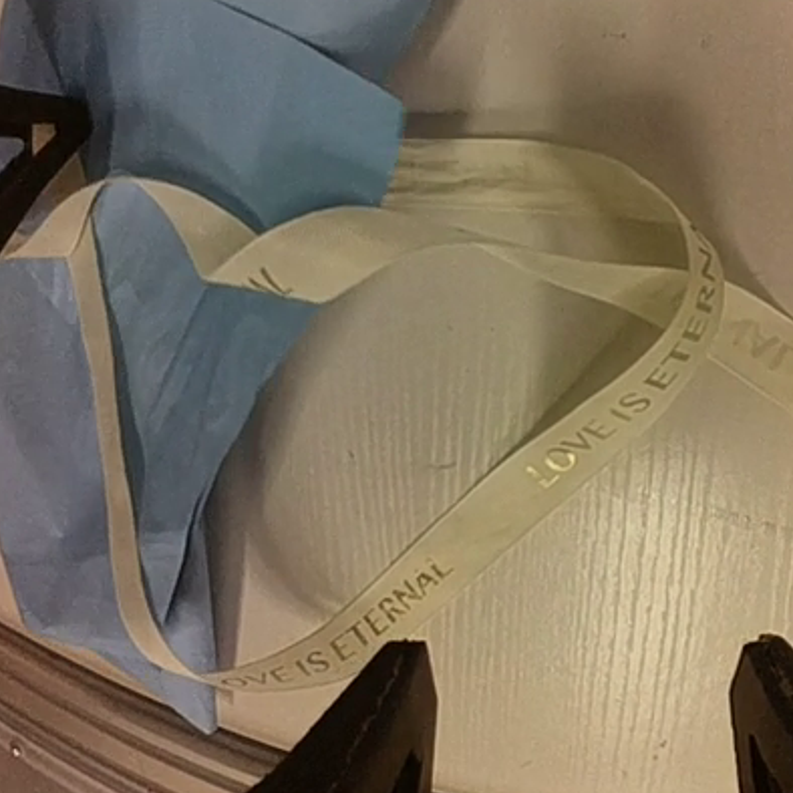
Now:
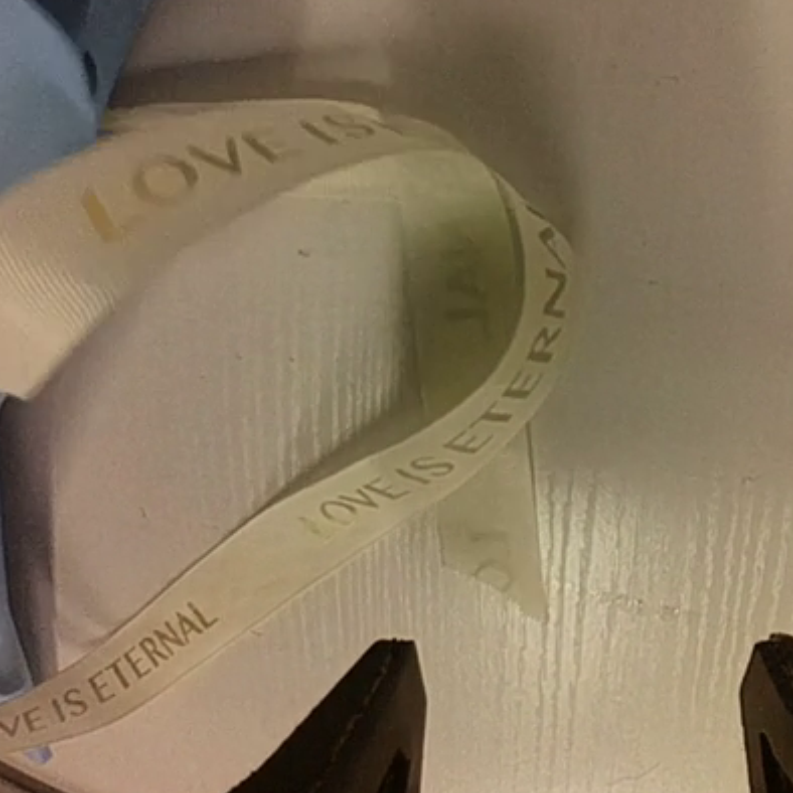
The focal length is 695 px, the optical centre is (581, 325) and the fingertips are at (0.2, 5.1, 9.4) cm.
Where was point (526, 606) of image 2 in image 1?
[663, 522]
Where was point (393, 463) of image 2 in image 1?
[604, 405]
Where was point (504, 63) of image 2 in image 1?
[651, 120]
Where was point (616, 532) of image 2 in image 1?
[732, 462]
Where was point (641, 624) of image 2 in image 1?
[748, 537]
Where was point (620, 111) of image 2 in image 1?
[736, 155]
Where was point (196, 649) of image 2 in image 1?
[431, 600]
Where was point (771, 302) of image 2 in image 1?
out of view
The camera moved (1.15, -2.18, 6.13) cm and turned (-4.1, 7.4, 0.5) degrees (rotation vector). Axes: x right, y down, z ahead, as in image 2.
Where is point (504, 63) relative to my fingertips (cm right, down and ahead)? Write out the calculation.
Match in image 1: (651, 120)
Lens distortion: too large to triangulate
Estimated depth ≈ 14.3 cm
Right of the camera ≈ -1.7 cm
Down from the camera ≈ -5.7 cm
From the fingertips = (right, down, depth) − fingertips = (-1.7, -5.7, 14.3) − (0.2, 5.1, 9.4) = (-1.9, -10.8, 4.9) cm
Between the fingers? no
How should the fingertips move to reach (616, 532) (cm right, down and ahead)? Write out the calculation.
Match in image 1: (732, 462)
Lens distortion: small
Corrected for the turn = (732, 462) rotated by (4.1, -7.4, -0.5) degrees = (640, 408)
Shift in y = 408 − 532 = -124 px
Pixels from centre = 408 − 325 = 83 px
Depth = (focal length × move down − pixels from centre × move ahead) ÷ shift = (695 × (-2.18) − 83 × 6.13) ÷ (-124) = (-1515.1 − 508.79) ÷ (-124) = -2023.89 ÷ (-124) = 16.3 cm
Right of the camera = (x − centre x) × depth ÷ focal length = (616 − 581) × 16.3 ÷ 695 = 0.8 cm
Down from the camera = (y − centre y) × depth ÷ focal length = (532 − 325) × 16.3 ÷ 695 = 4.9 cm
From the fingertips = (right, down, depth) − fingertips = (0.8, 4.9, 16.3) − (0.2, 5.1, 9.4) = (0.6, -0.2, 6.9) cm
Between the fingers? no
